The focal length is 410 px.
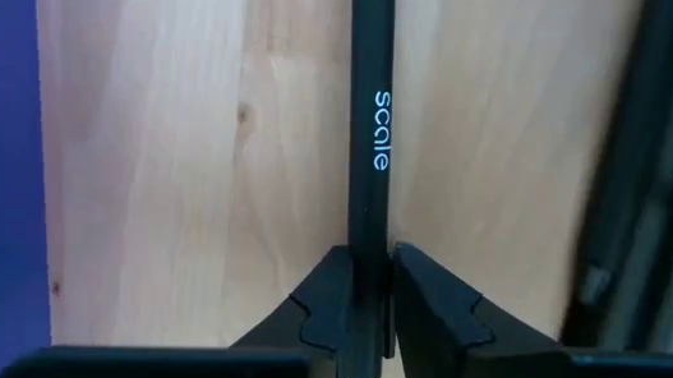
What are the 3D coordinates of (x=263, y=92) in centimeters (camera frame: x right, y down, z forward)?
(-1.9, -2.5, 10.8)

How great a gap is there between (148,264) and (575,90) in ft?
0.409

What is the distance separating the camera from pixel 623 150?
0.352 ft

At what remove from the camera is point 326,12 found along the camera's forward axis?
0.104 m

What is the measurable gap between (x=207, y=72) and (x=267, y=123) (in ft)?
0.067

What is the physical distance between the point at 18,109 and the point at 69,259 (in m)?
0.044

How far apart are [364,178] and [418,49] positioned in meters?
0.036

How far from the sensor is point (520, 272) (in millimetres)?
117

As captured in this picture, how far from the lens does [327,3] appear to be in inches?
4.09

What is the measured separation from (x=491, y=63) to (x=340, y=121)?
0.041m

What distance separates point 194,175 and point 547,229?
9.7cm

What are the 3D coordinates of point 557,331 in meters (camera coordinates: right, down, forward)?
(0.063, 0.041, 0.120)

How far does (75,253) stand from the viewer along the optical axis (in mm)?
116

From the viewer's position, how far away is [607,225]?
4.38 inches

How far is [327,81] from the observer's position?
107 millimetres

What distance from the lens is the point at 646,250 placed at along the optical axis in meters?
0.112

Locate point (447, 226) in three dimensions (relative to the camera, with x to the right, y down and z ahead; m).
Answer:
(0.030, 0.010, 0.114)

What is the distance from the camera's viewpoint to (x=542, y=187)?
11.2cm
